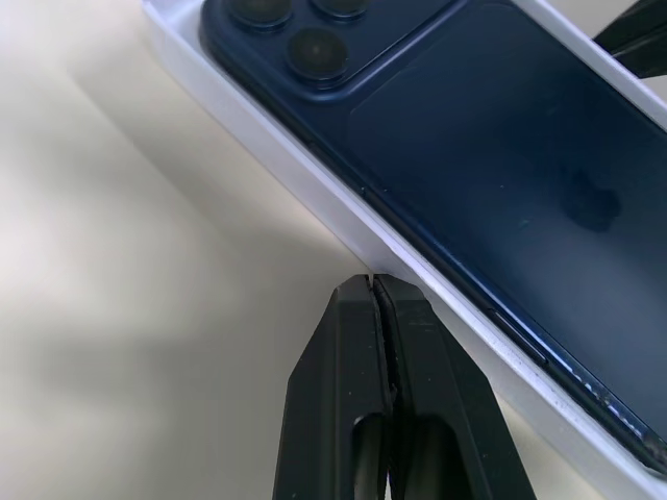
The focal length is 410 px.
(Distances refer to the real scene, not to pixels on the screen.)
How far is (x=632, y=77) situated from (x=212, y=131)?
0.12 m

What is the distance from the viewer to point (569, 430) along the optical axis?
0.287 feet

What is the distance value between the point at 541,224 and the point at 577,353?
1.17 inches

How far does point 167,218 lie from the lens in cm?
10.5

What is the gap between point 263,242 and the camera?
106mm

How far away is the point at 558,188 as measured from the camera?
0.329 feet

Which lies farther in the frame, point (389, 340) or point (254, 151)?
point (254, 151)

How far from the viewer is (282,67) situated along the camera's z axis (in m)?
0.09

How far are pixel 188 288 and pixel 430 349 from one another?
62mm

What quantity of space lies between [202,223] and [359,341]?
0.06m

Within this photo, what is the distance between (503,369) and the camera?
0.09 metres

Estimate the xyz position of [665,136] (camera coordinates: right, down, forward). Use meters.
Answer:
(0.090, -0.031, 0.110)

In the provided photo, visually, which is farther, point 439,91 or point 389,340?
point 439,91

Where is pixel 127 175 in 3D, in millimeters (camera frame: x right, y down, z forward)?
(-54, -20, 106)

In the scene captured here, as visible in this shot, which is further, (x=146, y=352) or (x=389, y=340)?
(x=146, y=352)

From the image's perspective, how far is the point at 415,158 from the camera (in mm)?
93

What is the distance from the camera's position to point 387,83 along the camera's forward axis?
0.10m

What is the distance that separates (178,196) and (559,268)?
3.71 inches

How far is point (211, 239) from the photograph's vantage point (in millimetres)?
105

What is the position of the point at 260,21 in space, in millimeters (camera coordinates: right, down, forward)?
(-17, -53, 94)
